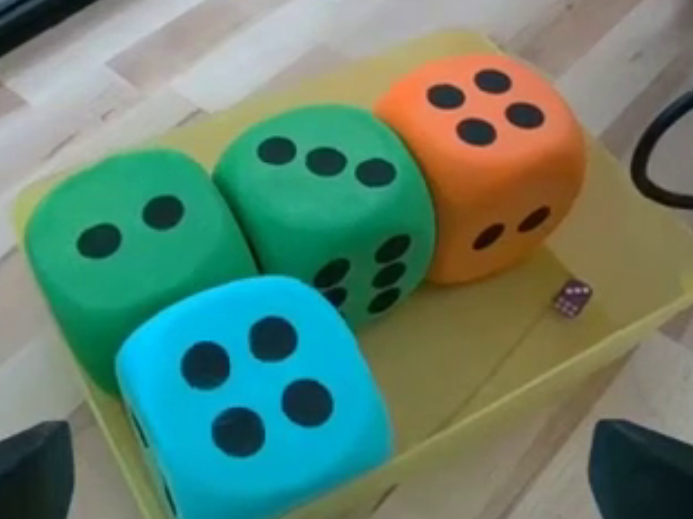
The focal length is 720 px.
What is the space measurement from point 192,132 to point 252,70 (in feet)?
0.39

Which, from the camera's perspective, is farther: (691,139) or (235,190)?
(691,139)

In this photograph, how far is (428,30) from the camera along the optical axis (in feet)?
1.62

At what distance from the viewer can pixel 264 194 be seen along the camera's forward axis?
0.29m

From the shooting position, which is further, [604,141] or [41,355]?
[604,141]

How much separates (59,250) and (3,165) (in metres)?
0.16

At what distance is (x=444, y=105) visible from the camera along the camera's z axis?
33.1 cm

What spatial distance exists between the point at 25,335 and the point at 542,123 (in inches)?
10.22

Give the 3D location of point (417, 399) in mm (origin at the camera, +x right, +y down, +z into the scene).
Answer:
(32, 65, 335)

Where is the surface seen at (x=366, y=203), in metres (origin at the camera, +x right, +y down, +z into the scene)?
(0.007, -0.022, 0.295)

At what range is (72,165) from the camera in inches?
15.85

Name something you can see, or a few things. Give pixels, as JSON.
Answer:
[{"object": "tray", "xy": [649, 299]}]

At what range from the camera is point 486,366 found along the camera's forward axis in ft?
1.15

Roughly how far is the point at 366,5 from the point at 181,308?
1.065 feet

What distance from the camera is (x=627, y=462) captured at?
10.0 cm

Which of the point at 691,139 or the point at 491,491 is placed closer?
the point at 491,491

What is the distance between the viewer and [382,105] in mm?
336

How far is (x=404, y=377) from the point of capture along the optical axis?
1.117 feet
